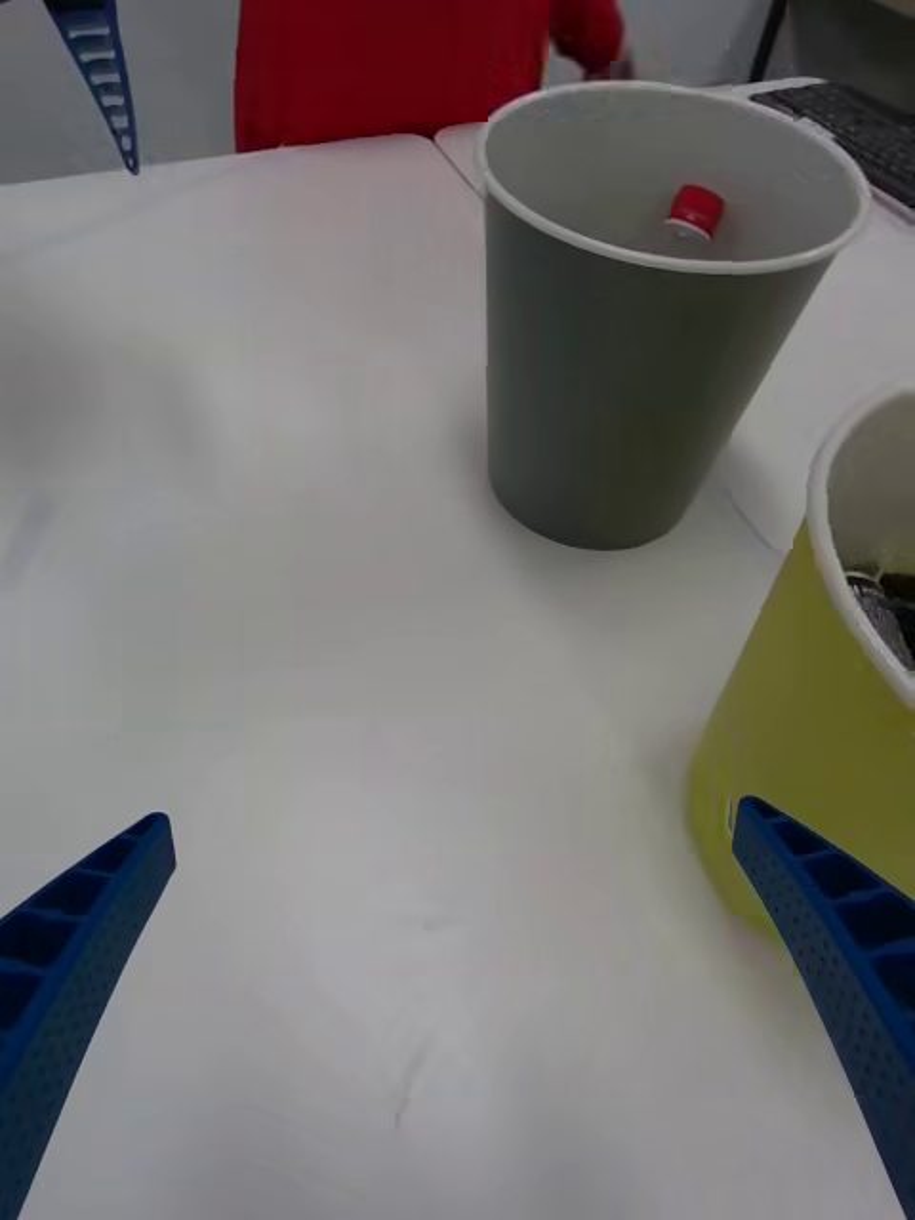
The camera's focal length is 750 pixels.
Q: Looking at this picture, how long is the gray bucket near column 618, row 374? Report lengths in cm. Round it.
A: approx. 26cm
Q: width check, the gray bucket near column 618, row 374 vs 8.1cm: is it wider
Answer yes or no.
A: yes
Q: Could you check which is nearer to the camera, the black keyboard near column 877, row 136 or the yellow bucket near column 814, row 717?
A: the yellow bucket
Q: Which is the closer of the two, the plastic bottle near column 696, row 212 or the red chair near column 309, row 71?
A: the plastic bottle
